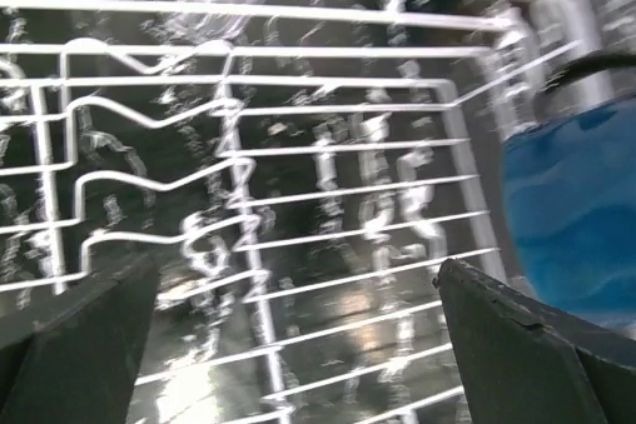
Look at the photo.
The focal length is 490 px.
What lateral correction lines the TCP up with the glossy dark blue tumbler, in inches? Tell me briefly.
Close to 4.3 inches to the right.
Relative to where the hand is now, is the dish rack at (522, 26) left or right? Tell me briefly.
I'm going with right.
Along the gripper's forward direction, how far do the fingertips have left to the dish rack, in inches? Tell me briefly.
13.6 inches ahead.
How far in the gripper's pointing direction does the glossy dark blue tumbler lie beyond the fingertips, in inches? Tell me briefly.
About 1.6 inches.
